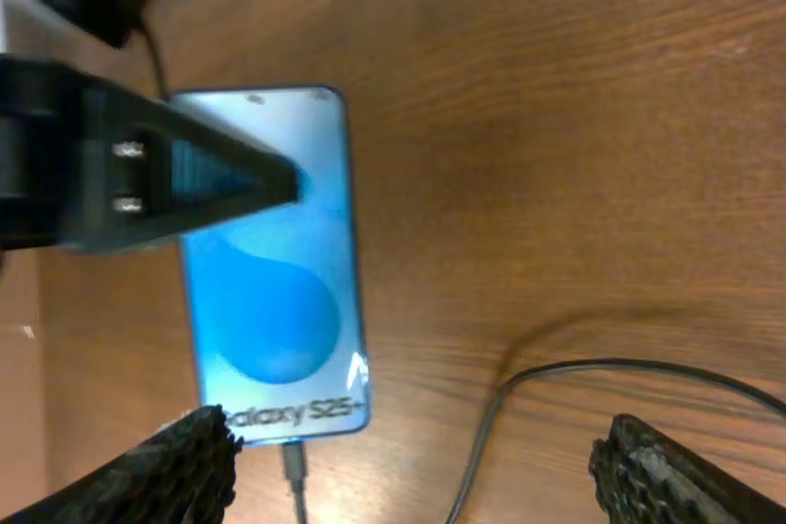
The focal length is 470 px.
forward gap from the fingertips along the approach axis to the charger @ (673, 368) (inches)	3.9
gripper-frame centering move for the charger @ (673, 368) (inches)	4.4 right, 2.3 down
